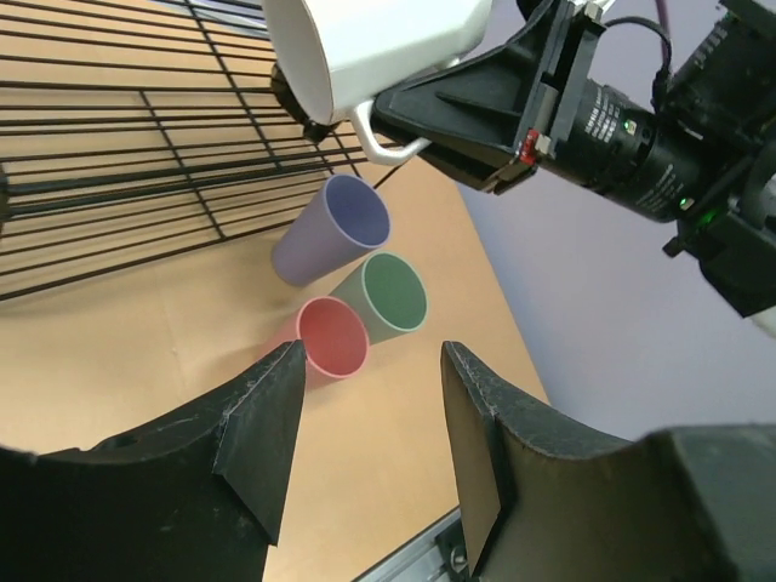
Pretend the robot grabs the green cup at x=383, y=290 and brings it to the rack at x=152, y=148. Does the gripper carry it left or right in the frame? left
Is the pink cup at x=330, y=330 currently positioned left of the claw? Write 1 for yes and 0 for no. 1
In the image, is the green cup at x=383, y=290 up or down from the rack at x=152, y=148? down
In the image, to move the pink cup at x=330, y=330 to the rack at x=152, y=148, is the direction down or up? up
